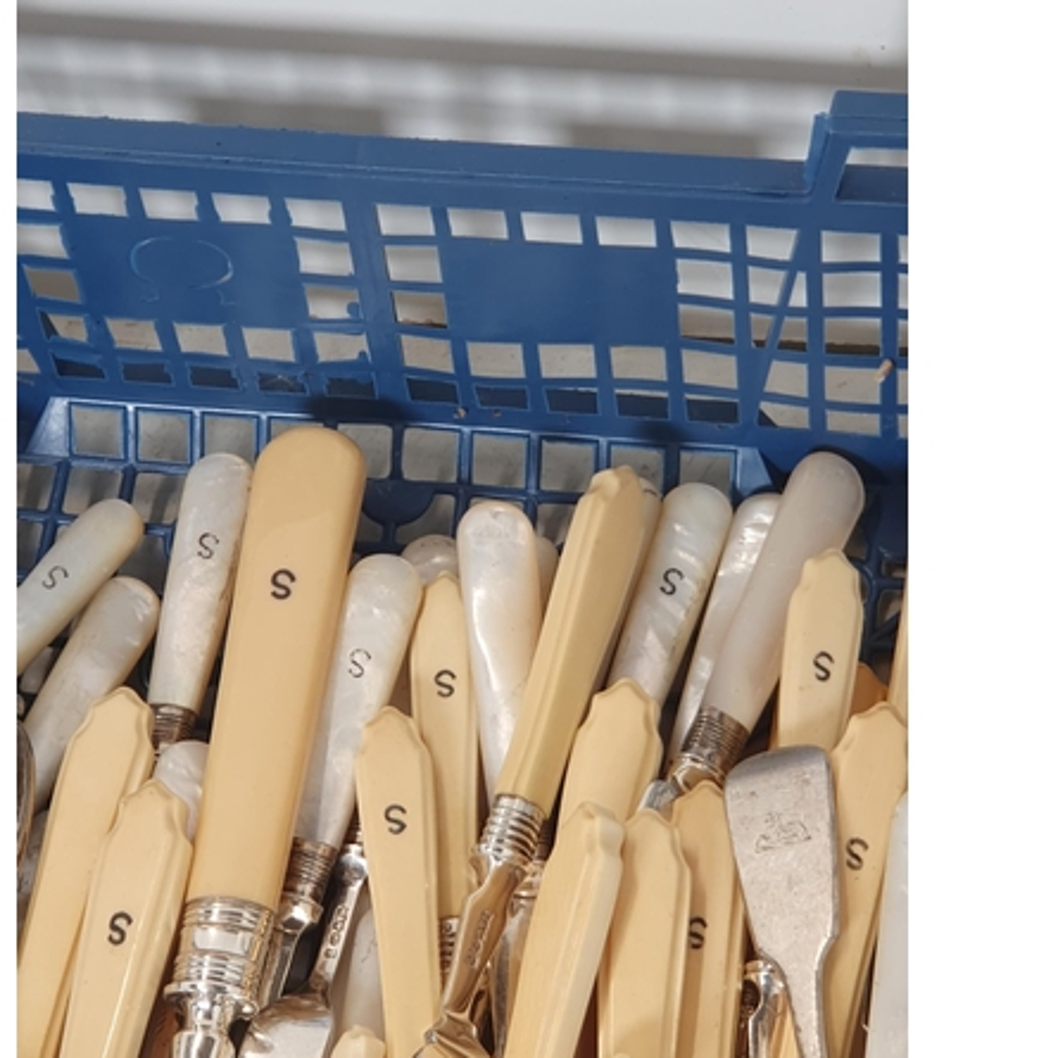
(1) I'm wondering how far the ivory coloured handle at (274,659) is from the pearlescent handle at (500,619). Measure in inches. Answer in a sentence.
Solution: distance from the pearlescent handle at (500,619) to the ivory coloured handle at (274,659) is roughly 2 in
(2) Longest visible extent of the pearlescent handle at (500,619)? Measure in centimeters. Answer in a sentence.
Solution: The length of the pearlescent handle at (500,619) is about 7 cm.
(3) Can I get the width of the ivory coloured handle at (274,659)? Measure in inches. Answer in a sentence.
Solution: The width across the ivory coloured handle at (274,659) works out to 1 in.
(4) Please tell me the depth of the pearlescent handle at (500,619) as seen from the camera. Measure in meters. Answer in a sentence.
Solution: The distance from the camera to the pearlescent handle at (500,619) is 0.58 m.
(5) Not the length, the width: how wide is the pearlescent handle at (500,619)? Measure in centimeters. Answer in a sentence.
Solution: A grasp on the pearlescent handle at (500,619) requires a jaw opening of about 2 cm.
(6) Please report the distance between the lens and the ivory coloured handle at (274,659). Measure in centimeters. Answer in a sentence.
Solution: The camera is separated from the ivory coloured handle at (274,659) by 57 cm.
